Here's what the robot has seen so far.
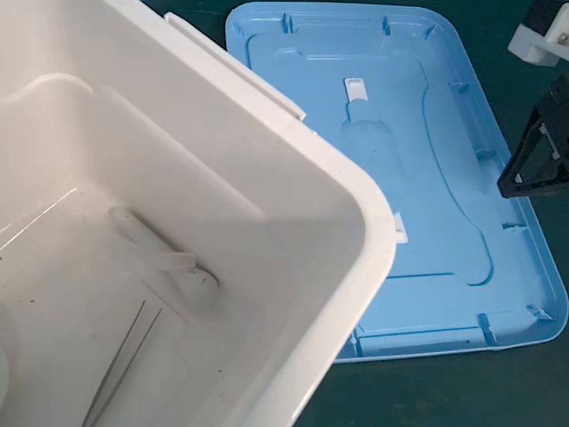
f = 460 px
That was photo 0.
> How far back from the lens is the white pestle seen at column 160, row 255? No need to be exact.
I'd estimate 0.32 metres.
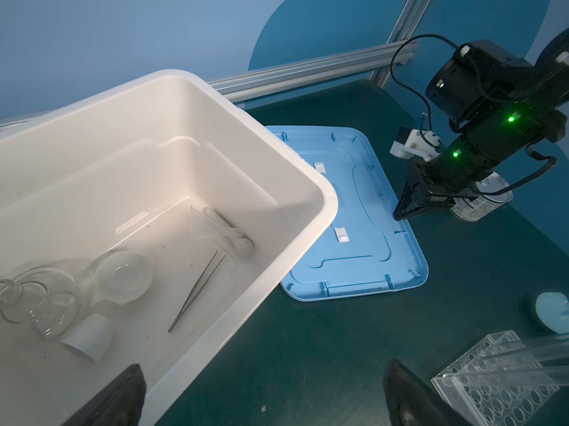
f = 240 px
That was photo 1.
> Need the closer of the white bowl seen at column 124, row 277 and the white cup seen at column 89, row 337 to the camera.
I'd say the white cup.
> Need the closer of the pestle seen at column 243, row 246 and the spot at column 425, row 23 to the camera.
The pestle seen at column 243, row 246.
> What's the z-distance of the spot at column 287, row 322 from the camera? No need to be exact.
Maybe 0.31 metres.
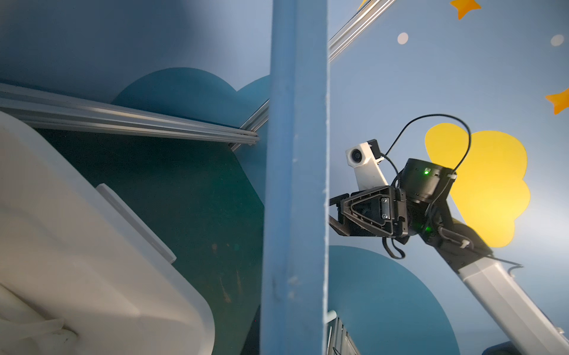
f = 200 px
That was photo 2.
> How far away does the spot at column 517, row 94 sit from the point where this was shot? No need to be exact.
The depth is 0.50 metres.
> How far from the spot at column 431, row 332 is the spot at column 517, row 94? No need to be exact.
0.68 metres or so.
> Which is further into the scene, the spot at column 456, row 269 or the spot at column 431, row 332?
The spot at column 431, row 332 is deeper.
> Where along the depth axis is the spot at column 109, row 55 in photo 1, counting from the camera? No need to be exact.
It's roughly 0.33 metres from the lens.
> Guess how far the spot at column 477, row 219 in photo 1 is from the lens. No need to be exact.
That's 0.49 metres.
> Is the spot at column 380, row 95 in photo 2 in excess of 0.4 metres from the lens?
yes
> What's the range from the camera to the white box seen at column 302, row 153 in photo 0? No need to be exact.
That's 0.20 metres.
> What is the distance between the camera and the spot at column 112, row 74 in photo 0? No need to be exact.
Maybe 0.24 metres.
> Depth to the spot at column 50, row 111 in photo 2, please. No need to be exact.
0.24 metres.
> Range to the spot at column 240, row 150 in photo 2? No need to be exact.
It's roughly 0.75 metres from the lens.
